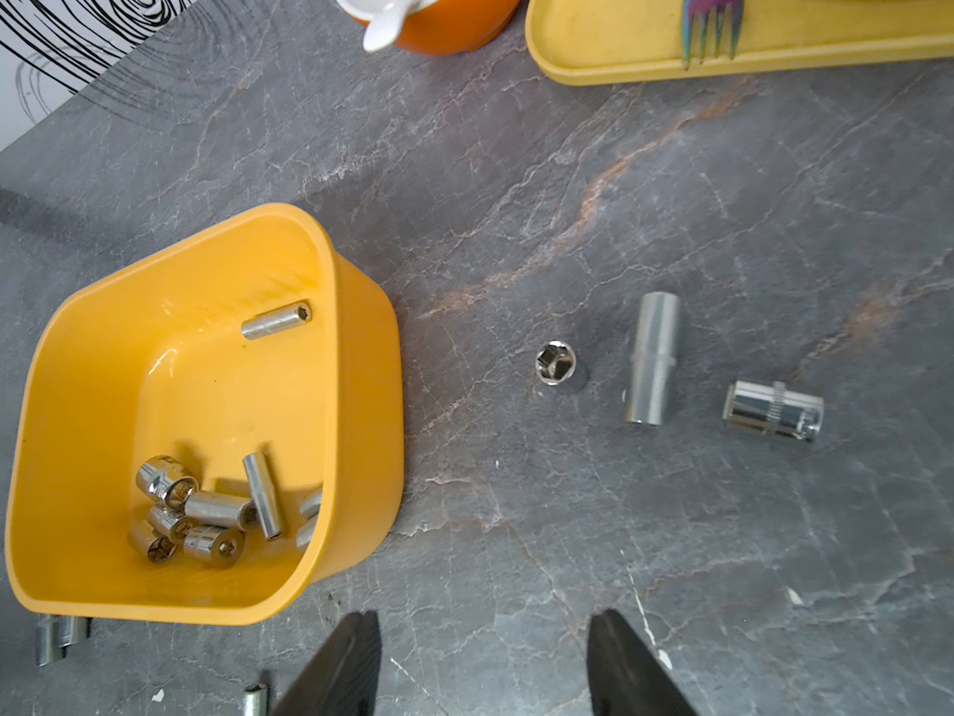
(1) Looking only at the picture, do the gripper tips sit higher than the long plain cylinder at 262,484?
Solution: No.
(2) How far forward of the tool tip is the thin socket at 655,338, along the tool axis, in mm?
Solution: The thin socket at 655,338 is 96 millimeters ahead.
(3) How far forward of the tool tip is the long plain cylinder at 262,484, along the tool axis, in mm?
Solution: The long plain cylinder at 262,484 is 133 millimeters ahead.
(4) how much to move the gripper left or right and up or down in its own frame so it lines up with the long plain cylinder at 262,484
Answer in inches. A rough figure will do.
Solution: Move 5 inches left and 3 inches down.
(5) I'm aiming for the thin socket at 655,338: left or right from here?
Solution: I'm going with right.
